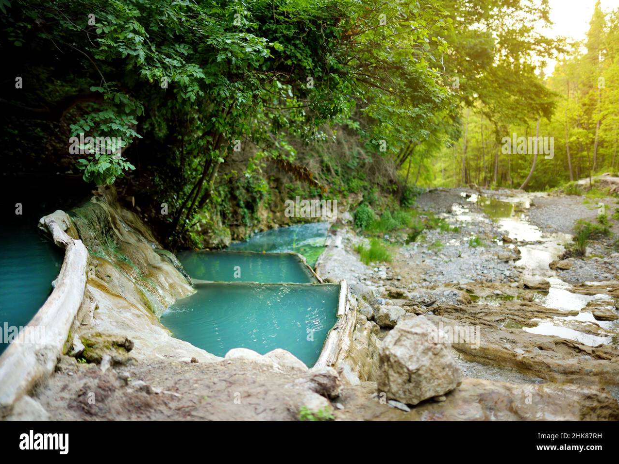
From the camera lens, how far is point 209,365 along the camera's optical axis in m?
3.54

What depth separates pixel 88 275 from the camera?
15.9 ft

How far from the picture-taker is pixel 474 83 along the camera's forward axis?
38.9ft

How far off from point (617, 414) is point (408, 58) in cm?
617

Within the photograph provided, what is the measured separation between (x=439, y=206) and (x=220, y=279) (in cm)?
2227

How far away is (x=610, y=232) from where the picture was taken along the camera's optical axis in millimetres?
14239

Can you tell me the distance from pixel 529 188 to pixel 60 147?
149 feet

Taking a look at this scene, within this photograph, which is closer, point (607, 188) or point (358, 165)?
point (358, 165)

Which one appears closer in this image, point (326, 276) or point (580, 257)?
point (326, 276)

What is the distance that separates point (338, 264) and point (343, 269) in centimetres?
35

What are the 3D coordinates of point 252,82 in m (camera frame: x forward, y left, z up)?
(6.32, 0.99, 2.62)

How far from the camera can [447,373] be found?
2941 mm

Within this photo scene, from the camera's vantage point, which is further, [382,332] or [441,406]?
[382,332]

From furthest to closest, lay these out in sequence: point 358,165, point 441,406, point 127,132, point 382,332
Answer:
point 358,165 → point 382,332 → point 127,132 → point 441,406

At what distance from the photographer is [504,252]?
12929mm

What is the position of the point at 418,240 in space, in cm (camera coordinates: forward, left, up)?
(1535, -465, -38)

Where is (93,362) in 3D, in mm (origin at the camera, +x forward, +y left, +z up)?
(3304, 1968, -1191)

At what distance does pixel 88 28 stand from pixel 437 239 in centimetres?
1391

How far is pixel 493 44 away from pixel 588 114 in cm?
2936

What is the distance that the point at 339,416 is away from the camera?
9.29ft

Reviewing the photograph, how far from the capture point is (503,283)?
9763 mm

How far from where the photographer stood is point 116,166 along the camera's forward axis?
4.78 metres

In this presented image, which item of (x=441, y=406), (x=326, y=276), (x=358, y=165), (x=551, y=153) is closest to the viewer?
(x=441, y=406)
